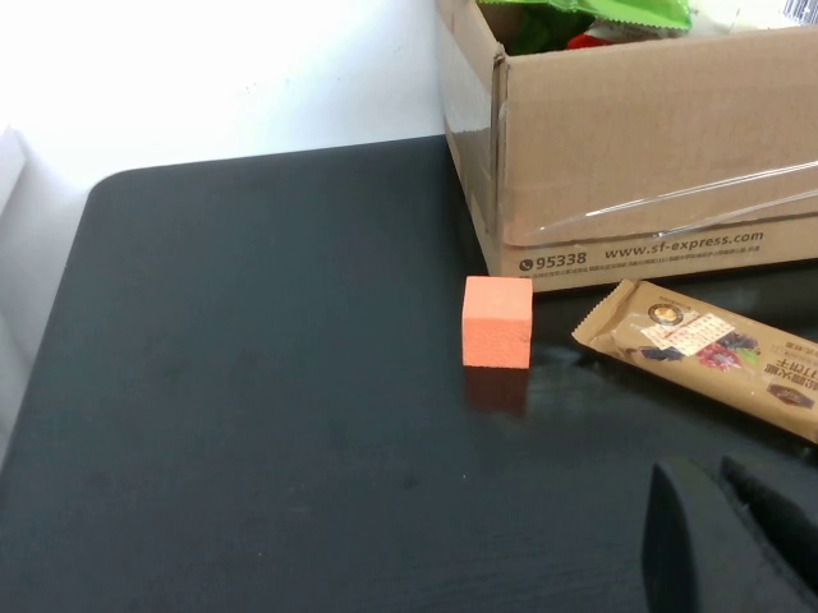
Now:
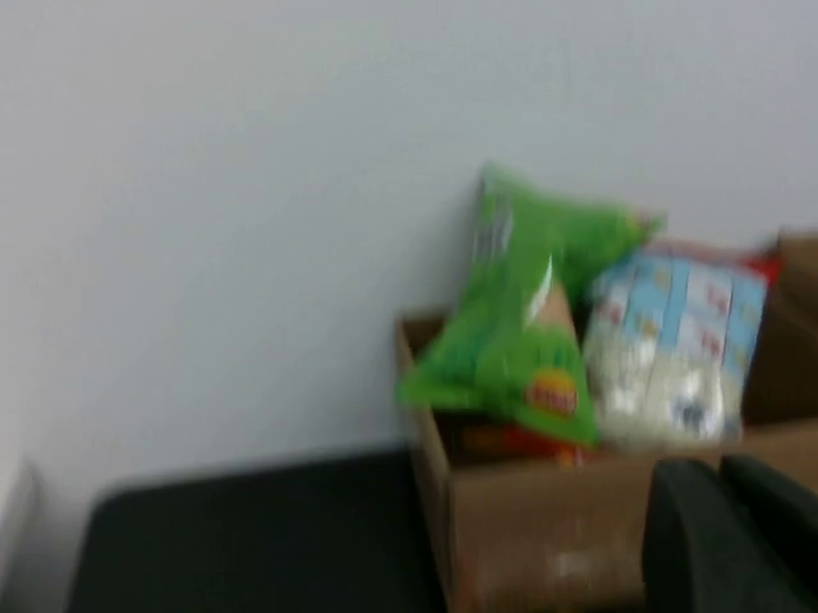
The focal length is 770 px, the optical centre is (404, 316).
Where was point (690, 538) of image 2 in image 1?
on the gripper
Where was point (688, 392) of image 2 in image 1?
out of view
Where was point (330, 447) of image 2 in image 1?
[356, 136]
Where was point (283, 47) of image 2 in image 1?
out of view
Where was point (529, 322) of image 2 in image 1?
out of view
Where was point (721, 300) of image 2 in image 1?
out of view
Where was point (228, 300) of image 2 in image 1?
out of view
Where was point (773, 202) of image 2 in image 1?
out of view
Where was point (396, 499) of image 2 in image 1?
[432, 180]
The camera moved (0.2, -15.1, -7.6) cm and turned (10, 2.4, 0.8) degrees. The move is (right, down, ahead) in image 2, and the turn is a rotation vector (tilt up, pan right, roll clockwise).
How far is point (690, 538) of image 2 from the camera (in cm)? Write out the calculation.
Same point in image 1: it moves with the camera, so can't triangulate
Depth by eye ≈ 8.7 cm
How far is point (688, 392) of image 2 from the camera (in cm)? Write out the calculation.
Same point in image 1: out of view, so can't triangulate
Depth by eye ≈ 50.1 cm
